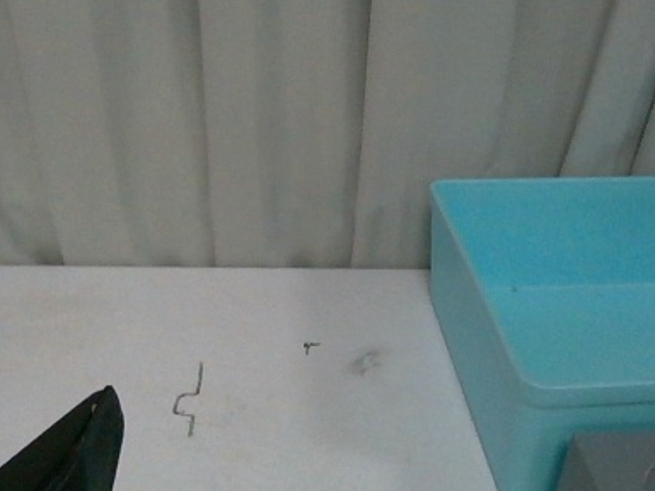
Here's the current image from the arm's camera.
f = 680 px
is the spot at <57, 406> nearer to camera compared to the box @ <649, 312>
Yes.
What's the z-distance of the spot at <217, 375> from the camera? Measure in cm. Leave out the unit.
49
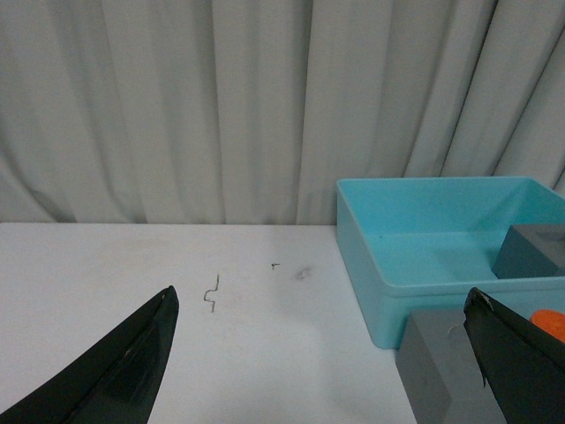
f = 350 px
is the spot at <84, 71> nearer to camera compared to the small orange cylinder @ <549, 321>
No.
What's the z-distance of the spot at <79, 152> from the camera? Measure in cm. Leave out the unit.
51
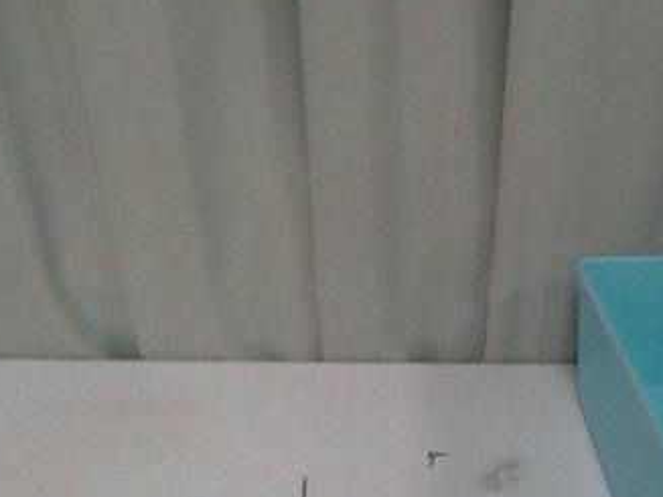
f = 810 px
is the spot at <426, 384> nearer to camera compared to the box @ <637, 459>
No.
What's the z-distance of the spot at <325, 473> from the camera? Measure in cm. Leave out the unit.
49
